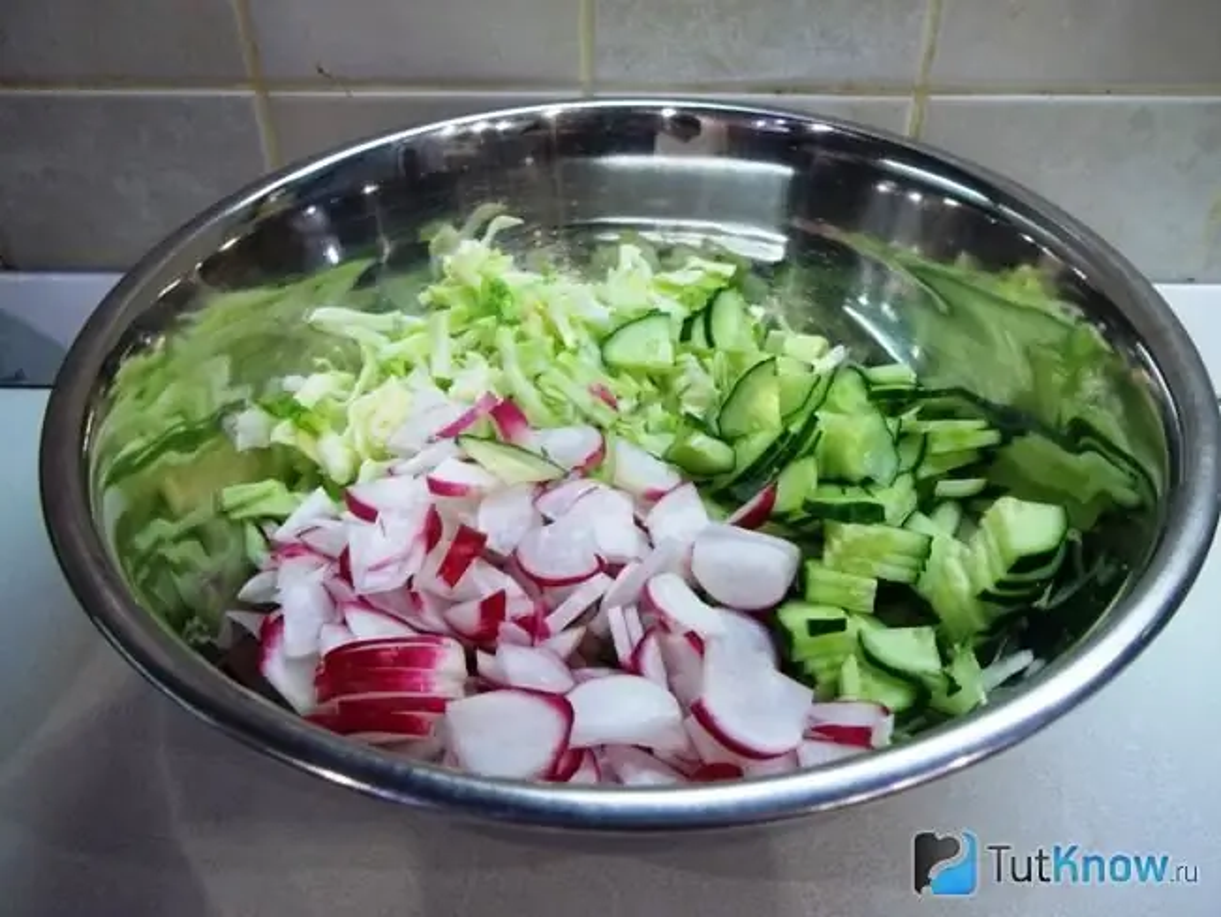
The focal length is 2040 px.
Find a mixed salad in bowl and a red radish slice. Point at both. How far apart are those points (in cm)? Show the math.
Mixed salad in bowl: pixel (602, 515), depth ≈ 45.3 cm
Red radish slice: pixel (387, 683), depth ≈ 41.6 cm
Difference across the image ≈ 5.5 cm
Depth difference = 45.3 − 41.6 = 3.7 cm
Total distance = √(difference across the image² + depth difference²) = √(5.5² + 3.7²) = 6.6 cm
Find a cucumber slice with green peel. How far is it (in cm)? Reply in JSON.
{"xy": [510, 461], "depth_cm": 46.0}
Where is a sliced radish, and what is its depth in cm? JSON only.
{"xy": [510, 733], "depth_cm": 40.0}
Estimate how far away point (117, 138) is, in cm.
54.2
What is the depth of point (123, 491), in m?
0.444
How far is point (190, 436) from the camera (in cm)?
48.0
